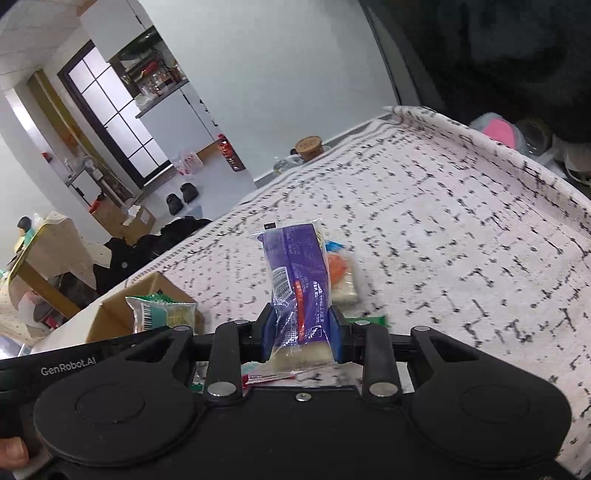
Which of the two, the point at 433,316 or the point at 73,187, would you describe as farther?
the point at 73,187

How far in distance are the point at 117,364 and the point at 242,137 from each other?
1.451 meters

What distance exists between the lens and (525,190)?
0.230 m

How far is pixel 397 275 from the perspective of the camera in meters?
0.273

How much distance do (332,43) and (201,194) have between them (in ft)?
4.467

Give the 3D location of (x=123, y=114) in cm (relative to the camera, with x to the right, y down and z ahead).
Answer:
(-203.9, -145.4, 238.1)

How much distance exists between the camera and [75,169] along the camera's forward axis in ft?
7.078

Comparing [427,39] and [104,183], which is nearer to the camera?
[427,39]

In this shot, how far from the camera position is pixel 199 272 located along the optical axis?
45.4 cm

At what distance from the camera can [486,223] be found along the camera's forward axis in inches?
9.75

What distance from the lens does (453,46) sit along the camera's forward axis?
27.1 cm

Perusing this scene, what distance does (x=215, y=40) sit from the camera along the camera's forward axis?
99.1 cm

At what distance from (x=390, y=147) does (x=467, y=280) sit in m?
0.267

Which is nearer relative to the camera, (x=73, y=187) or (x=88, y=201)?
(x=73, y=187)

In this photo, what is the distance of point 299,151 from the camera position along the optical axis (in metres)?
1.318

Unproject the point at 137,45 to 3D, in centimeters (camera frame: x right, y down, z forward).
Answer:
(-157.4, -187.4, 173.9)

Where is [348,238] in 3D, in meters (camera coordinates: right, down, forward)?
(0.055, -0.006, 0.339)

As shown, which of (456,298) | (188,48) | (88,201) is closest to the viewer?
(456,298)

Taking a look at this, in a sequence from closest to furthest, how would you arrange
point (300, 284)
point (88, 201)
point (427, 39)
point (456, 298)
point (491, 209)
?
1. point (300, 284)
2. point (456, 298)
3. point (491, 209)
4. point (427, 39)
5. point (88, 201)

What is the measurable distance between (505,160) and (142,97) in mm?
2961

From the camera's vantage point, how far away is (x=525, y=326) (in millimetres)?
166

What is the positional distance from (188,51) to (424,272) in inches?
53.82

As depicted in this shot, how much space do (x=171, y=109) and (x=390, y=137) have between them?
241.4cm
